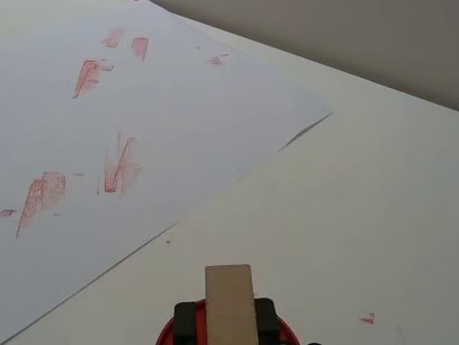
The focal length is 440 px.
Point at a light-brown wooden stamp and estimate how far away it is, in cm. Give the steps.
Position in the image: (231, 332)
Endpoints: (207, 336), (257, 333)
Span in pixels = sqrt((257 - 207)**2 + (336 - 333)**2) = 50 px
Physical span ~ 1.7 cm
Depth = focal length * physical span / span in pixels = 440 * 1.7 / 50 = 15.0 cm
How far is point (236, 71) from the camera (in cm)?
35.4
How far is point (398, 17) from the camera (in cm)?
34.8
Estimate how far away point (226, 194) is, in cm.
27.2
